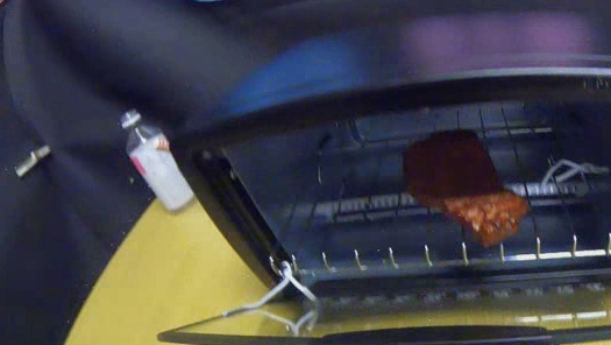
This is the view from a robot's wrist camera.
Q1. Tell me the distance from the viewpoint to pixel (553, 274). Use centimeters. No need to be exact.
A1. 20 cm

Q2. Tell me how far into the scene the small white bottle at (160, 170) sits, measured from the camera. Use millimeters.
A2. 545 mm

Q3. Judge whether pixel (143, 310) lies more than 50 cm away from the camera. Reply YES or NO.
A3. NO

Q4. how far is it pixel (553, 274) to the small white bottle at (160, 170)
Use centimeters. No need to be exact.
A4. 52 cm

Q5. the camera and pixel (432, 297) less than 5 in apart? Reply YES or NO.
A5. NO

